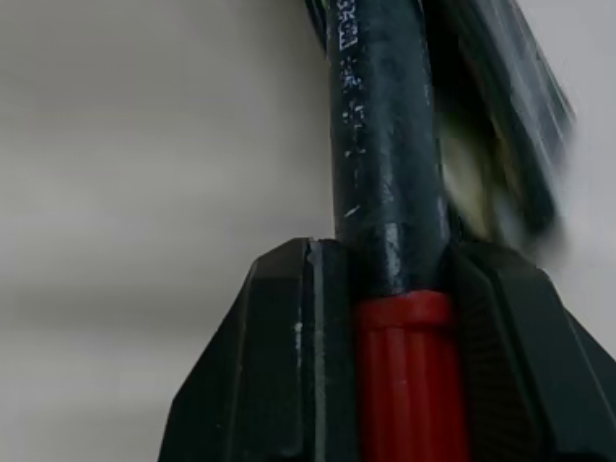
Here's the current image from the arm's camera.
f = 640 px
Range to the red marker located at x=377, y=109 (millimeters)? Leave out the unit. 99
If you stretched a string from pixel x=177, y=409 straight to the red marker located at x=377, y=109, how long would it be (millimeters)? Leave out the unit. 56
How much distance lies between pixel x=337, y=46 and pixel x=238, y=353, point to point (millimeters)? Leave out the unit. 60
